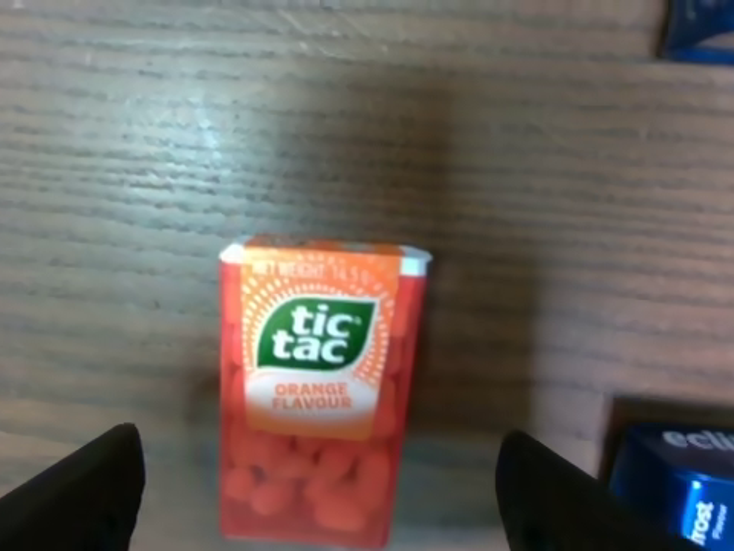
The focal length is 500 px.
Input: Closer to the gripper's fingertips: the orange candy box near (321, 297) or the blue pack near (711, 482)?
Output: the orange candy box
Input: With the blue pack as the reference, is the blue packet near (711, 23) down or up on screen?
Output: up
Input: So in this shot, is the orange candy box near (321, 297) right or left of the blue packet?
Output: left
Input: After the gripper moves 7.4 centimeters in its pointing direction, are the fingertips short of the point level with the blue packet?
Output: no
